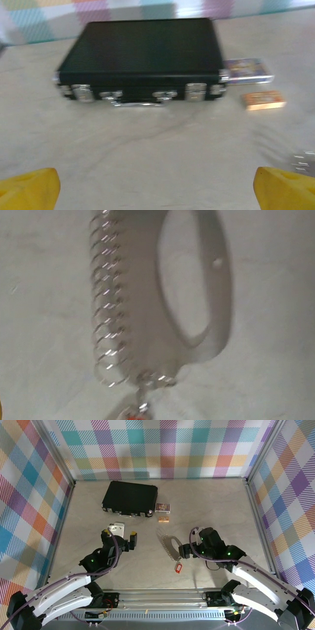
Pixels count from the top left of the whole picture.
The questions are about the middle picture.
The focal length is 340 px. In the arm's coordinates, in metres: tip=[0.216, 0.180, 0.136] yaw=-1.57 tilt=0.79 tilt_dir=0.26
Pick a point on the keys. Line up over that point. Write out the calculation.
Keys: pixel (108, 289)
Spot straight below the gripper: (219, 385)
Error right in the picture ~ -0.077 m
Error up in the picture ~ 0.067 m
Picture right, in the arm's axes = (cos(yaw), sin(yaw)) = (cos(-1.57), sin(-1.57)) = (0.001, -1.000)
Picture up, in the arm's axes = (-sin(yaw), cos(yaw)) = (1.000, 0.001)
Move = error right * picture right + error up * picture up = -0.077 * (0.001, -1.000) + 0.067 * (1.000, 0.001) = (0.067, 0.077) m
Target = tip + move = (0.216, 0.180) + (0.067, 0.077) = (0.283, 0.257) m
Length of the move = sqrt(0.067**2 + 0.077**2) = 0.102 m
Already lined up (within 0.02 m)? 0.102 >= 0.02, so no
